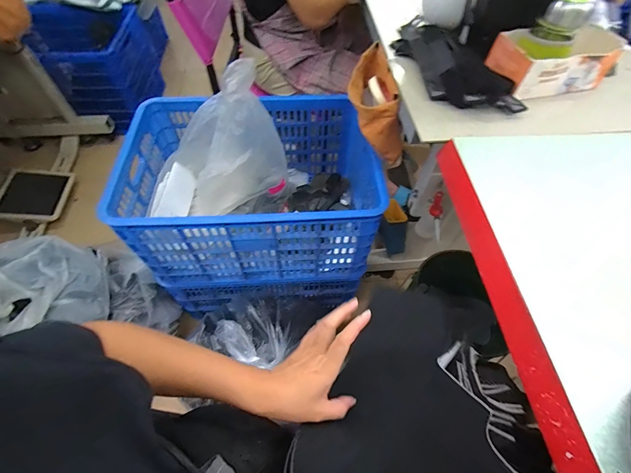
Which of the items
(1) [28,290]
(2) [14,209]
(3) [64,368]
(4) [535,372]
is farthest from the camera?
(2) [14,209]

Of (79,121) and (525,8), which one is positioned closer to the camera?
(525,8)

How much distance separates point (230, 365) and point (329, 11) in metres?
0.838

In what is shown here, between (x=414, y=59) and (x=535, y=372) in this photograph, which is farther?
(x=414, y=59)

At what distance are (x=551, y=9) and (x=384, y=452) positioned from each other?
671 mm

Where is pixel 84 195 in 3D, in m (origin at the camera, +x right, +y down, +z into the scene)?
(-1.006, -0.179, 1.366)

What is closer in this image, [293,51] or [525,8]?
[525,8]

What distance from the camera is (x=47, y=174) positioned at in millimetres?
1299

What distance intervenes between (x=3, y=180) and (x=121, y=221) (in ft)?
3.475

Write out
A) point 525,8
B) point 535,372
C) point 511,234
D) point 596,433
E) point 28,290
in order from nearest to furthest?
point 596,433 < point 535,372 < point 511,234 < point 525,8 < point 28,290

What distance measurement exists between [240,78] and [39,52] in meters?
1.143

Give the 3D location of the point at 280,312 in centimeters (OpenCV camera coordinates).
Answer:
(-9.7, 20.8, 85.5)

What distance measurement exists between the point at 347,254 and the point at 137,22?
1611 mm

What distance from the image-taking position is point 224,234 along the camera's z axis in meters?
0.666

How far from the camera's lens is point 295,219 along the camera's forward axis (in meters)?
0.648

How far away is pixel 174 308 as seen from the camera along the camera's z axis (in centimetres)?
99.4

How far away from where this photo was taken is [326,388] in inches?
13.19

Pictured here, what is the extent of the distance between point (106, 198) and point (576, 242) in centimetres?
80.2

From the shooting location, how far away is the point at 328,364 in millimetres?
342

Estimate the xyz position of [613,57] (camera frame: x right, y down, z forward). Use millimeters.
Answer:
(501, -302, 528)

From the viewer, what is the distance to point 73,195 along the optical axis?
4.348ft

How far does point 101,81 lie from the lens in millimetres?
1357

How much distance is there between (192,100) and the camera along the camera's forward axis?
83.5 centimetres
